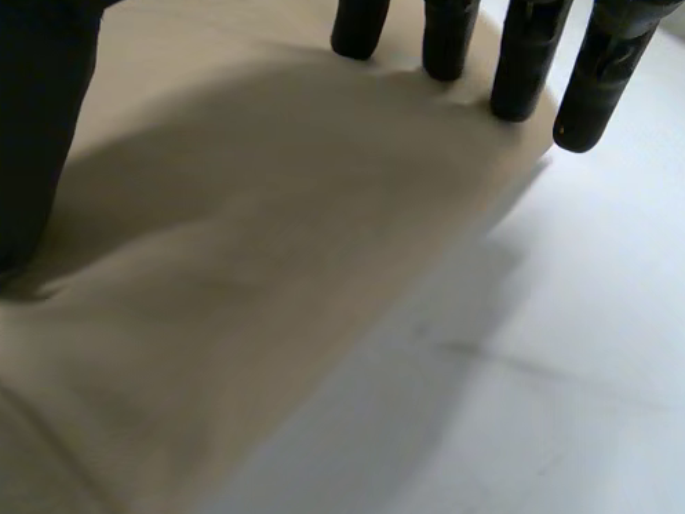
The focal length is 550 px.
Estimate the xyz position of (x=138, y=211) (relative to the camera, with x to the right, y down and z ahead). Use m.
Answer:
(-0.047, -0.010, 0.125)

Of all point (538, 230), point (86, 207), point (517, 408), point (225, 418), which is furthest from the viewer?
point (538, 230)

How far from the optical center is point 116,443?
9.1 centimetres

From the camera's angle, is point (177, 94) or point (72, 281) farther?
point (177, 94)

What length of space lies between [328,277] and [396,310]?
27 millimetres

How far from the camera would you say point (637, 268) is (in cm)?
21.6

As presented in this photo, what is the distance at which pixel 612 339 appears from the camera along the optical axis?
0.182m

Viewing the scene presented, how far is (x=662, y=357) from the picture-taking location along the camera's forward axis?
18.4 cm

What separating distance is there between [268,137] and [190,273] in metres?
0.055

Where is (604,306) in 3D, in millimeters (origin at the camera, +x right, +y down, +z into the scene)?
(94, 18, 193)

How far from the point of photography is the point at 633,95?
13.95 inches

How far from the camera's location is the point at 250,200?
0.137 m

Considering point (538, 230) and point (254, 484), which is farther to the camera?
point (538, 230)

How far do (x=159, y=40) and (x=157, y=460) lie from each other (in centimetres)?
13.2

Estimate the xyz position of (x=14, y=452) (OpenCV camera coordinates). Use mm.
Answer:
(-52, 31, 86)

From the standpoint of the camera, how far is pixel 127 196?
127 millimetres

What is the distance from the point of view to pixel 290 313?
11.9 cm

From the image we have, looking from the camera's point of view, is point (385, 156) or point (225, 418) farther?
point (385, 156)

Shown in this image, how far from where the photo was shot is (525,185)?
0.757 feet

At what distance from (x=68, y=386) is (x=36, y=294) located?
0.071ft

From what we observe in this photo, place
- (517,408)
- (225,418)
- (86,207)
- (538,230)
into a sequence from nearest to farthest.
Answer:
(225,418) → (86,207) → (517,408) → (538,230)

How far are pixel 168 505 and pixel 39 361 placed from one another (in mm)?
34

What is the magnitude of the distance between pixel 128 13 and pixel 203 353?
0.126 metres
